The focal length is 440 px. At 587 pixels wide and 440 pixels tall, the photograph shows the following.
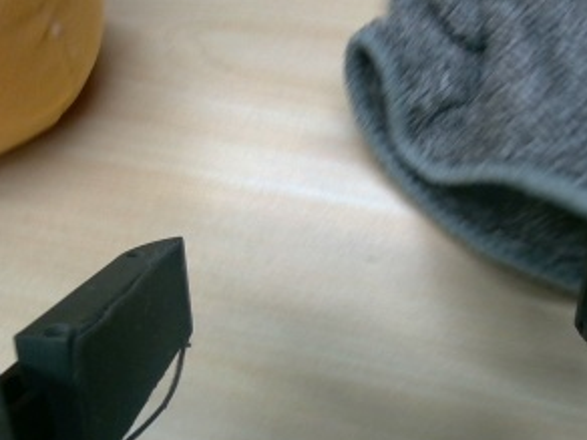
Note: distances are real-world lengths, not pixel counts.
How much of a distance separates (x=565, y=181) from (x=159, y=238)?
12.0cm

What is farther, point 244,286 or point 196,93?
point 196,93

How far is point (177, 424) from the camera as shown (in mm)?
121

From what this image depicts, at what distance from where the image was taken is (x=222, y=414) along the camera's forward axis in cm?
12.0

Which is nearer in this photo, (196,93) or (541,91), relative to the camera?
(541,91)

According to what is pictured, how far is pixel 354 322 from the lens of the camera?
5.03 inches

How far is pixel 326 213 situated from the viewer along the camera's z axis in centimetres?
14.6

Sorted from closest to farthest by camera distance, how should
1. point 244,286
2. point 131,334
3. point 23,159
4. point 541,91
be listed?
point 131,334 < point 541,91 < point 244,286 < point 23,159

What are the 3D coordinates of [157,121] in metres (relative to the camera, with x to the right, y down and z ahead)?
(-0.051, -0.037, 0.173)

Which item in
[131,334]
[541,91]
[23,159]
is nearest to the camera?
[131,334]

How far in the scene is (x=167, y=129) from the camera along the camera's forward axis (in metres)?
0.171

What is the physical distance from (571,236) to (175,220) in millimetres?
121

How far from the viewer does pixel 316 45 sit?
0.604 ft

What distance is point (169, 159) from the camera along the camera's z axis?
6.45 inches

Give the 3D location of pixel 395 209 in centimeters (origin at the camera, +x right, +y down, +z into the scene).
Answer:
(3.4, -0.3, 14.4)

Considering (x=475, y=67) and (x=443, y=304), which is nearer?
(x=443, y=304)

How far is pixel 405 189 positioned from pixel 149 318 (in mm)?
95

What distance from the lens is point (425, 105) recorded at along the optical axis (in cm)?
13.9

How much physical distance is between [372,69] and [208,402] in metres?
0.112

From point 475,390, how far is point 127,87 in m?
0.167

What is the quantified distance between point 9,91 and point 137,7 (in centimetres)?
8.3

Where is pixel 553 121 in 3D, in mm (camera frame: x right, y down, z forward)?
(63, -24, 100)

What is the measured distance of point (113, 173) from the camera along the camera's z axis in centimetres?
16.3
